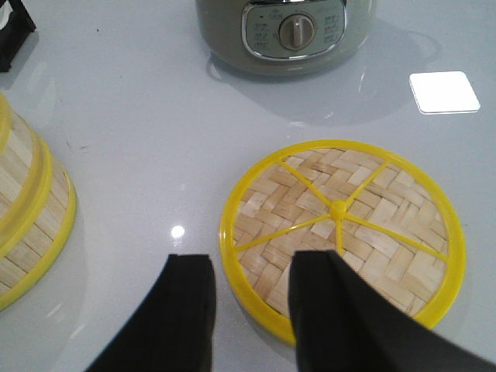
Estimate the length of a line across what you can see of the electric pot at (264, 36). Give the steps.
True size ~ 21.1 cm
Edge pixels: (204, 37), (366, 37)
Size in pixels = 366 - 204 = 162 px
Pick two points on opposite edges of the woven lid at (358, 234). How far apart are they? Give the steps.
True size ~ 21.7 cm
Edge pixels: (221, 251), (459, 223)
Size in pixels = sqrt((459 - 221)**2 + (251 - 223)**2) = 240 px
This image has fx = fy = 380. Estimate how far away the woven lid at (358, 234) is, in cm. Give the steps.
Depth = focal length * true size / size in pixels = 380 * 21.7 / 240 = 34.4 cm
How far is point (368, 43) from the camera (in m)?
0.553
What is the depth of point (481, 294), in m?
0.327
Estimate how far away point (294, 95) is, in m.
0.498
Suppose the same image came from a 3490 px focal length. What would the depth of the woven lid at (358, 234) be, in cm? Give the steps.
Depth = focal length * true size / size in pixels = 3490 * 21.7 / 240 = 315.6 cm
